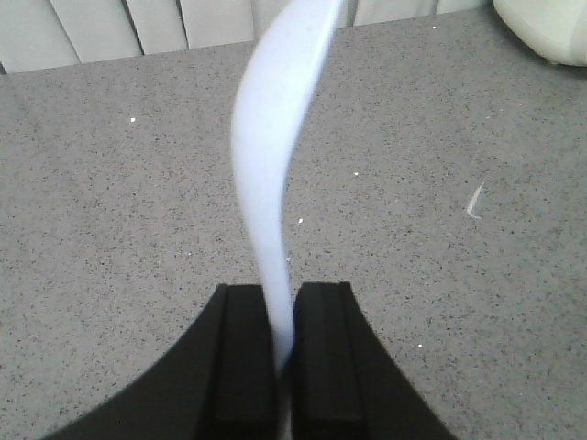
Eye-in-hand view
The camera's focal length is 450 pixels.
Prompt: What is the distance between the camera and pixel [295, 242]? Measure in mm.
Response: Around 444 millimetres.

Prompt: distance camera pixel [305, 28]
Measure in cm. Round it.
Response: The camera is 9 centimetres from pixel [305, 28].

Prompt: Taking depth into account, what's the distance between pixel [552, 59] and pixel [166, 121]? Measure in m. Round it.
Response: It comes to 0.48 metres.

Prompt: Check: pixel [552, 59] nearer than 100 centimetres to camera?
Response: yes

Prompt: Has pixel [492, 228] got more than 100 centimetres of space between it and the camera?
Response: no

